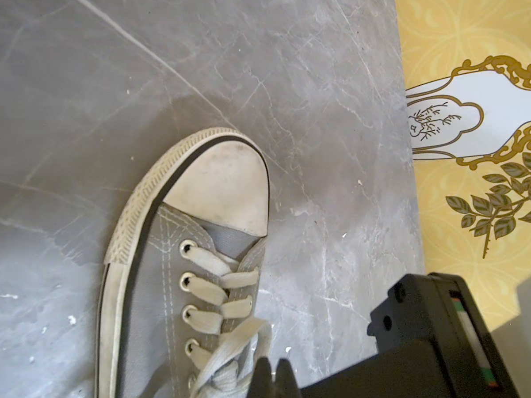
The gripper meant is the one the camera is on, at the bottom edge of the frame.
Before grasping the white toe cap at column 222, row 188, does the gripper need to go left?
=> yes
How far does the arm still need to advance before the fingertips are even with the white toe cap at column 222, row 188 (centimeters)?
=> 8.5
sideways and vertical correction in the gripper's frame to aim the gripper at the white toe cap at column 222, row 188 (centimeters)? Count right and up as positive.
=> [-2.5, 2.4]
